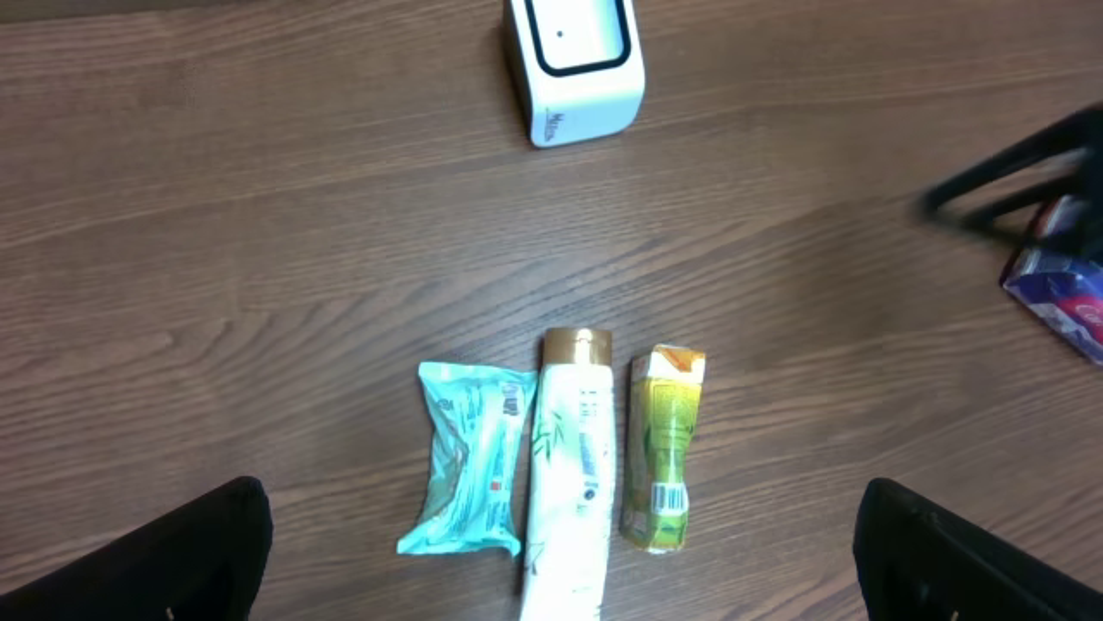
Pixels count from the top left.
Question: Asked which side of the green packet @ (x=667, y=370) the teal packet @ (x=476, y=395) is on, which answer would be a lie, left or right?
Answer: Right.

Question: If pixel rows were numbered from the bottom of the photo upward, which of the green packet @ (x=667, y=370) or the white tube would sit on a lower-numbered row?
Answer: The white tube.

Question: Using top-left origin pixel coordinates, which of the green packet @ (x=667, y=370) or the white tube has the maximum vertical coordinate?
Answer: The white tube.

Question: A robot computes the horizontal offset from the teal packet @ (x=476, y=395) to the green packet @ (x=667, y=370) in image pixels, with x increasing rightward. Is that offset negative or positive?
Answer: Positive.

